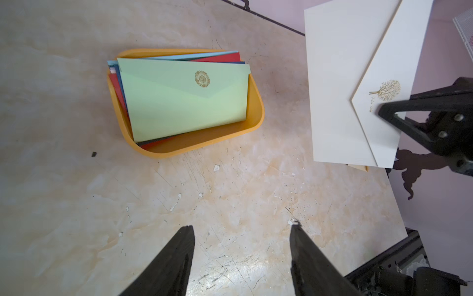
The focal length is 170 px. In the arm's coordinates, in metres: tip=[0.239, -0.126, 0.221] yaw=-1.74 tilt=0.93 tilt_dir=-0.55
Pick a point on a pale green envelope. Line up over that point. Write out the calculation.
Pale green envelope: pixel (183, 97)
Spot straight below the gripper: (182, 219)
Gap right in the image ~ -0.029 m
Gap up in the image ~ 0.168 m
Image right, in the arm's axes = (cos(yaw), sin(yaw)) = (cos(-1.74), sin(-1.74)) = (-0.168, -0.986)
Image up, in the arm's axes = (-sin(yaw), cos(yaw)) = (0.986, -0.168)
Move = gap right * image right + gap up * image up = -0.029 * (-0.168, -0.986) + 0.168 * (0.986, -0.168) = (0.171, 0.000) m
New position = tip + move = (0.239, -0.126) + (0.171, 0.000) = (0.410, -0.126) m
Distance to move = sqrt(0.171**2 + 0.000**2) = 0.171 m
Already lined up (within 0.02 m)? 0.171 >= 0.02, so no
